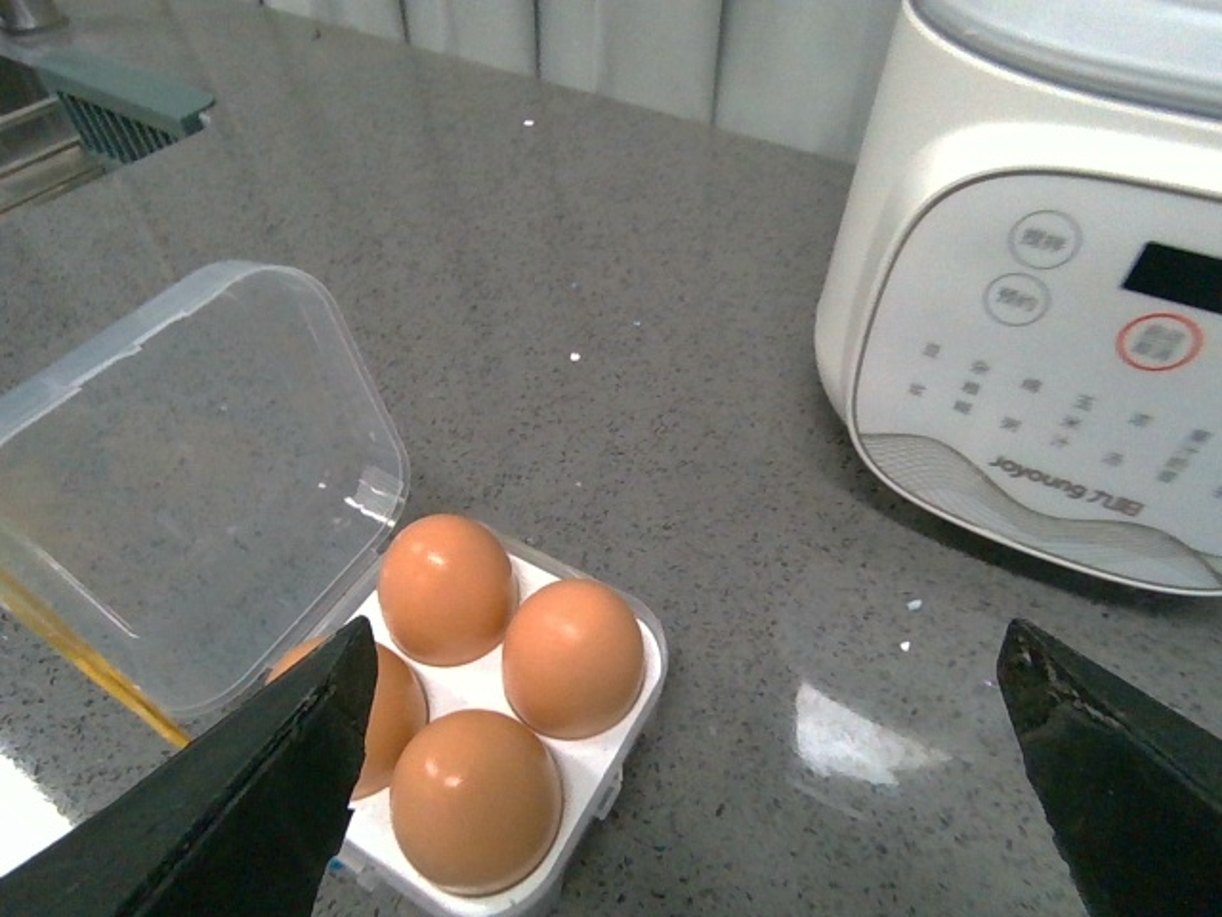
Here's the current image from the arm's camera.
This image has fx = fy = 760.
Relative to the camera, the top egg at [447, 587] sits at a depth of 0.225 m.
Edge to edge, the top egg at [447, 587] spans 0.040 m.
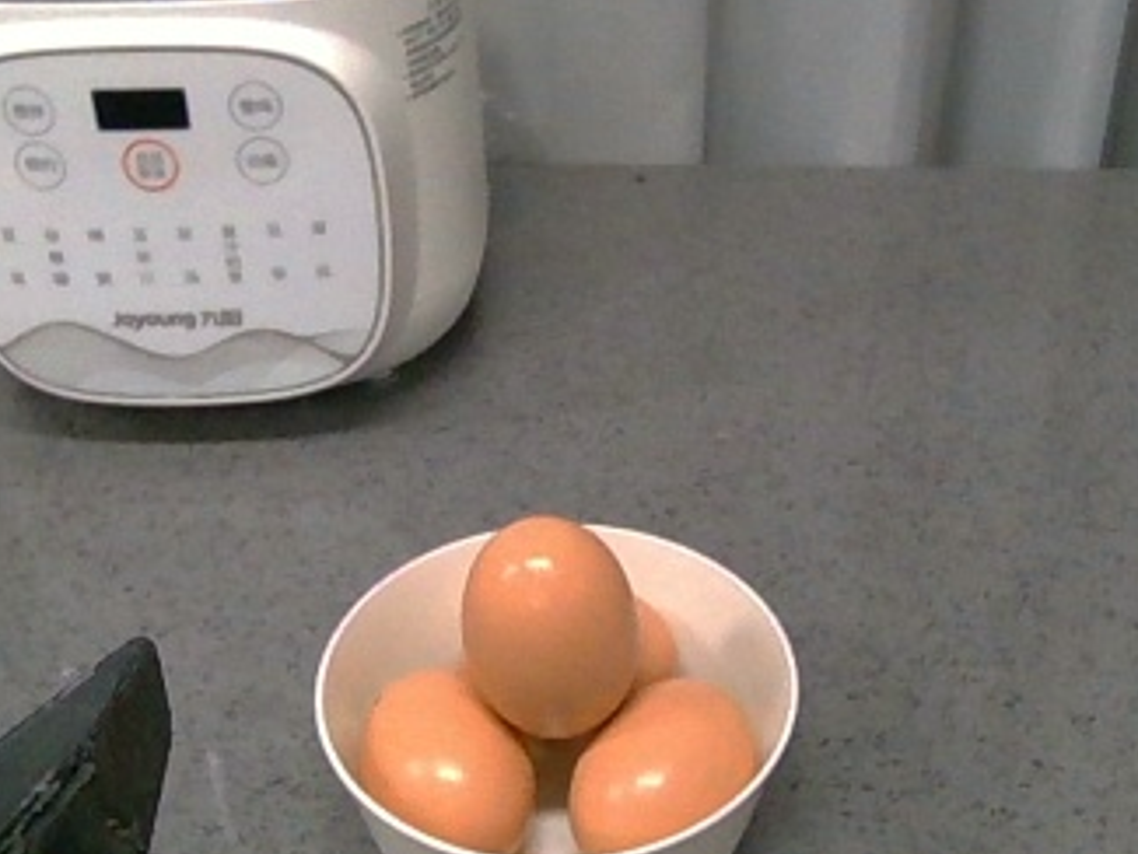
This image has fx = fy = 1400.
Relative to the camera, the top egg at [551, 635] sits at a depth of 0.323 m.
